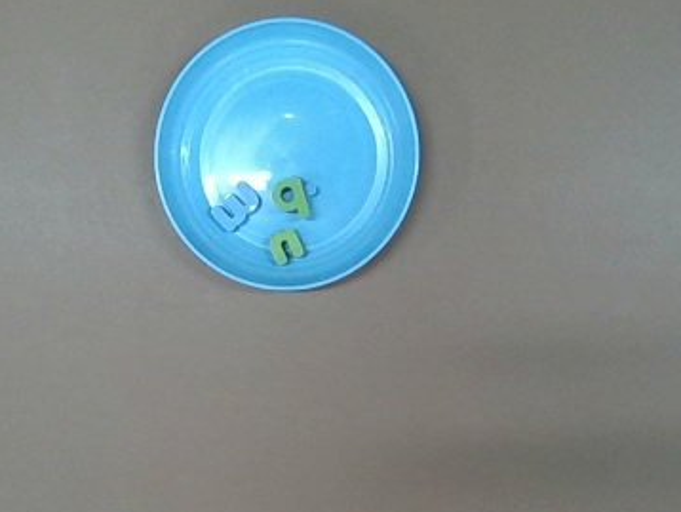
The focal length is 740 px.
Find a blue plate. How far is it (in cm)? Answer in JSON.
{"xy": [288, 99], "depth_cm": 56.3}
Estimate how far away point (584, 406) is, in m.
0.59
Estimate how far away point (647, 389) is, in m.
0.59
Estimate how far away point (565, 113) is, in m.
0.56
